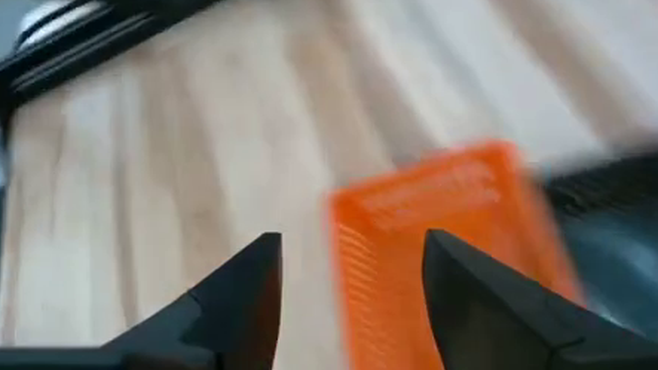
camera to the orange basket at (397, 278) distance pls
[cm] ~31.8 centimeters
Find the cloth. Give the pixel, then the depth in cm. I don't see the cloth anywhere in the frame.
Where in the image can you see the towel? The camera can't see the towel from here.
